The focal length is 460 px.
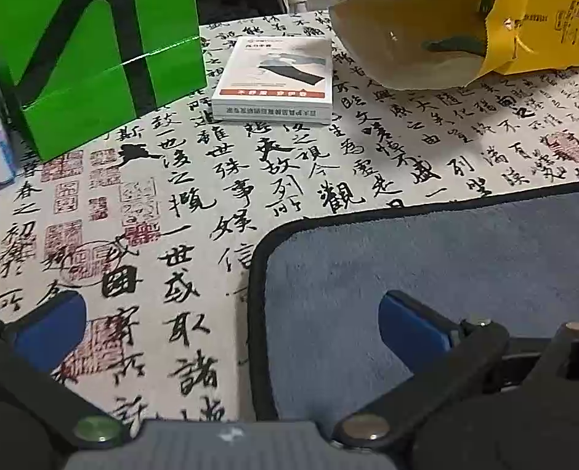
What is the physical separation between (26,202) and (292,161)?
0.196 metres

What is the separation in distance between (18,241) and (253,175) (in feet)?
0.548

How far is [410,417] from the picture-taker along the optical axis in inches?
2.64

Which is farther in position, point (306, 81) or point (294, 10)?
point (294, 10)

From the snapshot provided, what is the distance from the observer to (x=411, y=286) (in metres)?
0.231

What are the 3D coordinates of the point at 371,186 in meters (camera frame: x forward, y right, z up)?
(0.305, 0.055, 0.032)

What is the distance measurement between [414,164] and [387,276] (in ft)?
0.383

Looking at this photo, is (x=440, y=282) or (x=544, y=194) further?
(x=544, y=194)

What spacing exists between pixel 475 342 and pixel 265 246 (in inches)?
6.61

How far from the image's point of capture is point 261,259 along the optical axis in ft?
0.797

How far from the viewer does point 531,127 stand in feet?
1.179

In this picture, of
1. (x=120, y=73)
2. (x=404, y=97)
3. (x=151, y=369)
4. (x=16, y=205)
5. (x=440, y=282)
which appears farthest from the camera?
(x=404, y=97)

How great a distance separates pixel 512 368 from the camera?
89 millimetres

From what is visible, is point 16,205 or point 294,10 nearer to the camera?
point 16,205

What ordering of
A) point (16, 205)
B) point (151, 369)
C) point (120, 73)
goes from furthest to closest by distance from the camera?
1. point (120, 73)
2. point (16, 205)
3. point (151, 369)

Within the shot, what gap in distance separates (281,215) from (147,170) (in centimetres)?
10.7

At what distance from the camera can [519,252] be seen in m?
0.246

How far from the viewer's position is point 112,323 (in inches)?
8.94

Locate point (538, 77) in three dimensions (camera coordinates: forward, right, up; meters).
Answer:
(0.429, 0.277, 0.160)

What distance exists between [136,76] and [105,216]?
136mm

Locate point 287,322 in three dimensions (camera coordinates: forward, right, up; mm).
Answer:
(216, 0, -41)

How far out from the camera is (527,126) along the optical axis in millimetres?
359

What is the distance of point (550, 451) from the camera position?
53mm
